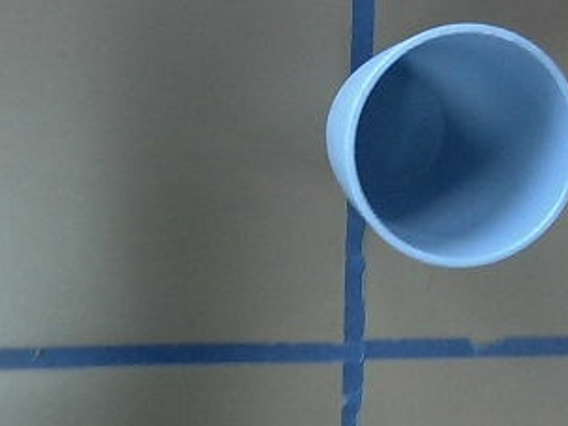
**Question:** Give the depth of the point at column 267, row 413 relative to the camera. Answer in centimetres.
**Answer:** 45.1 centimetres.

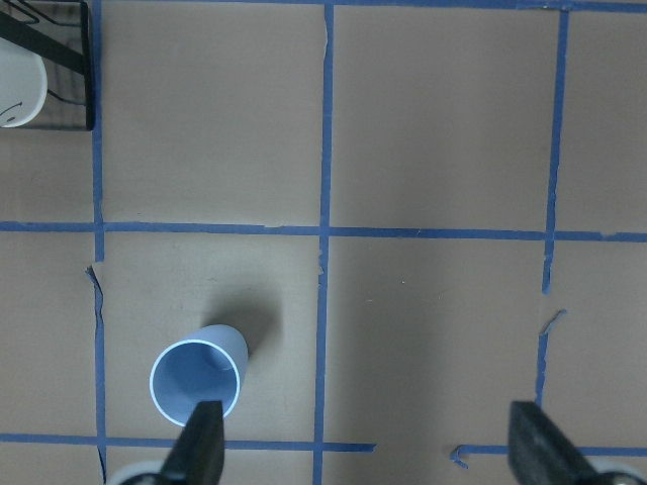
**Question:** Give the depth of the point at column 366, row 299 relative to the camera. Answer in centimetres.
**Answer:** 50.7 centimetres.

